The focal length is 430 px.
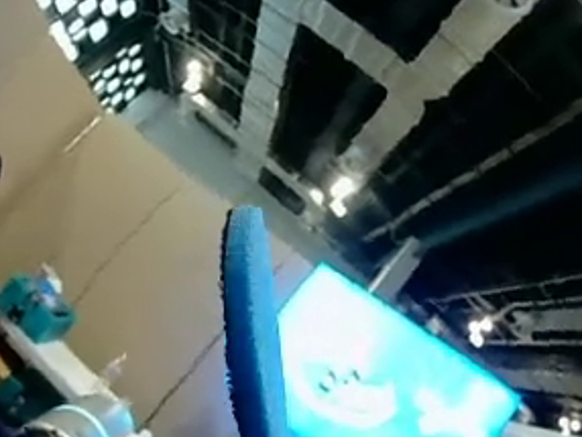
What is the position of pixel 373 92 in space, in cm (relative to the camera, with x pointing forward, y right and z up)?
(509.7, 100.3, 157.2)

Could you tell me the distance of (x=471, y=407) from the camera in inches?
54.50

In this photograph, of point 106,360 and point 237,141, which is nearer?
point 106,360

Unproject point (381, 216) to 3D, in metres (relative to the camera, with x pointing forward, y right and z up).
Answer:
(6.912, 1.467, 0.051)

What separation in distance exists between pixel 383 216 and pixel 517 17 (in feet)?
13.53

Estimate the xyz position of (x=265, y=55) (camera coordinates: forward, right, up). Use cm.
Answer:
(575.5, -34.5, 230.0)

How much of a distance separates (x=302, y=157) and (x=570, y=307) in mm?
4812

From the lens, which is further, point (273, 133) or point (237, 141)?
point (237, 141)

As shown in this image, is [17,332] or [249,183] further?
[249,183]

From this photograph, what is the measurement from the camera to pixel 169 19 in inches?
248.00

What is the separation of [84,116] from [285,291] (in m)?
1.81

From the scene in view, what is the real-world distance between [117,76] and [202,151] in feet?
6.86

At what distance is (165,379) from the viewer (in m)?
2.05

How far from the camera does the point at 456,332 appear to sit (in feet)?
24.01

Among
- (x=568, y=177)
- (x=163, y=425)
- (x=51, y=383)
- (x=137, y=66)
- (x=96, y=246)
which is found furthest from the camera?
(x=137, y=66)

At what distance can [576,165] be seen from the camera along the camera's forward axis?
12.496 feet

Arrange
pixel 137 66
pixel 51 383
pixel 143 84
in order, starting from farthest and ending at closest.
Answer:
1. pixel 143 84
2. pixel 137 66
3. pixel 51 383

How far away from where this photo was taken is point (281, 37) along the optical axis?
17.520ft

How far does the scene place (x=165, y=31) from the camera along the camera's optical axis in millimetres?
6617

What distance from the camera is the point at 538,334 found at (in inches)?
239.81

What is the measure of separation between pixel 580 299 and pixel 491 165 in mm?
2393

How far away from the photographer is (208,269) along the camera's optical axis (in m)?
2.31

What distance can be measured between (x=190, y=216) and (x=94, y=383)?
1.08 m
